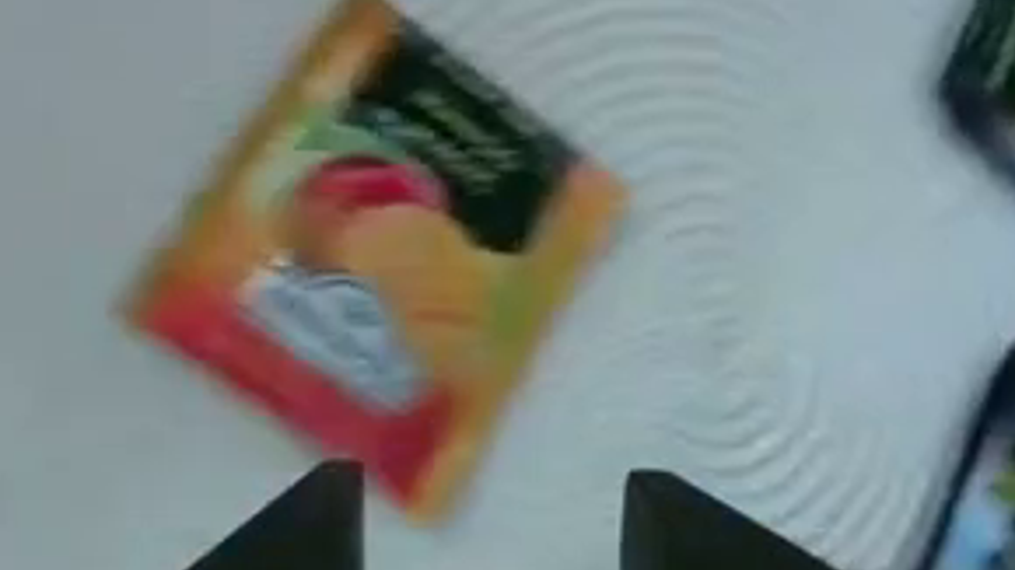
**Question:** Edge to edge, how wide is the orange sachet at (379, 253)?
**Answer:** 67 millimeters

**Question:** The orange sachet at (379, 253) is how far from the camera?
**Answer:** 206 millimeters

